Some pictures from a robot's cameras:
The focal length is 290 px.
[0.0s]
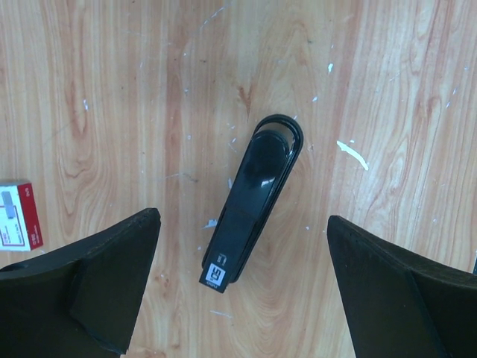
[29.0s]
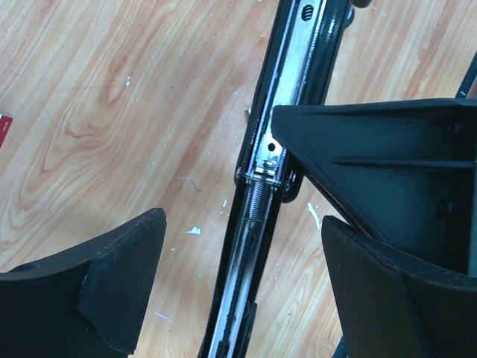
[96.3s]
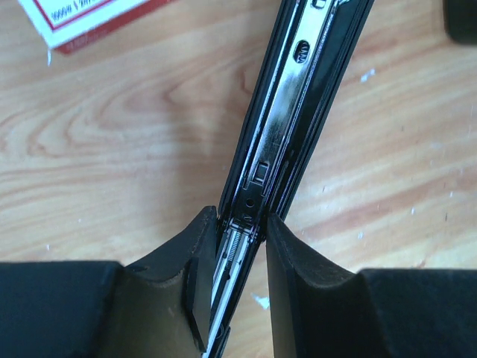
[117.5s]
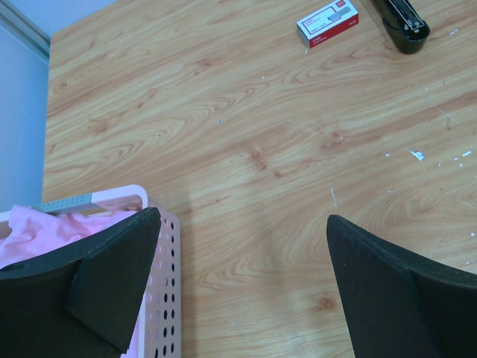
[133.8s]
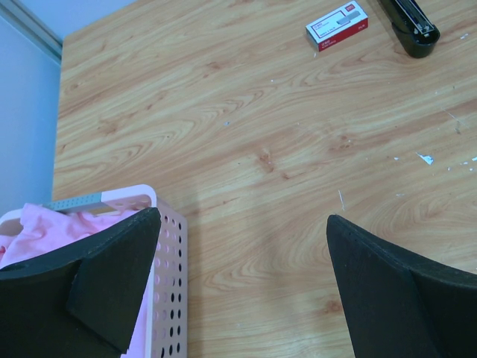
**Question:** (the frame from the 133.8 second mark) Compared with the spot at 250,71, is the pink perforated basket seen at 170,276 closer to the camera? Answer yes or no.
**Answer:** yes

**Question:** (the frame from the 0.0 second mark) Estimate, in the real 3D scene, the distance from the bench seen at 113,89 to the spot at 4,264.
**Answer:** About 0.234 metres.

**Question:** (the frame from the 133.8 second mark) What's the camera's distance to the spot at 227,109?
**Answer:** I'd say 0.392 metres.

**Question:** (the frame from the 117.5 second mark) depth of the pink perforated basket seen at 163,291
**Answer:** Approximately 0.274 metres.

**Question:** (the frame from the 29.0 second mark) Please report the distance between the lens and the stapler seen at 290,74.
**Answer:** It's roughly 0.140 metres from the lens.

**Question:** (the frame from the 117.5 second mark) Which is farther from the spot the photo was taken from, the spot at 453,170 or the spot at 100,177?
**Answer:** The spot at 100,177.

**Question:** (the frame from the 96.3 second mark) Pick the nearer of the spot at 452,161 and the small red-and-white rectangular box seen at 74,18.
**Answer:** The nearer one is the small red-and-white rectangular box seen at 74,18.

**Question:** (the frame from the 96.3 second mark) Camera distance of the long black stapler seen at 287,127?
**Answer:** 0.136 metres from the camera.

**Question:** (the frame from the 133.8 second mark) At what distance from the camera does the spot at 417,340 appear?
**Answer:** The depth is 0.071 metres.

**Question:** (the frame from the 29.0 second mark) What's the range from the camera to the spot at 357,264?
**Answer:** It's about 0.100 metres away.

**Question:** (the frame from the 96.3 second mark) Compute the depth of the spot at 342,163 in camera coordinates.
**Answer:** I'd estimate 0.179 metres.

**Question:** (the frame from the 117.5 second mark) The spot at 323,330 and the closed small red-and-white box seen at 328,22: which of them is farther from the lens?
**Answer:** Farther: the closed small red-and-white box seen at 328,22

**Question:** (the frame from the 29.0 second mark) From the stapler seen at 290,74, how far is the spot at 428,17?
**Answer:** Close to 0.352 metres.

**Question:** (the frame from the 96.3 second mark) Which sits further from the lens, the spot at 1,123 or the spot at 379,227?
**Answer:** Probably the spot at 379,227.

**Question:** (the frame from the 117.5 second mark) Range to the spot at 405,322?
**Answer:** The depth is 0.076 metres.

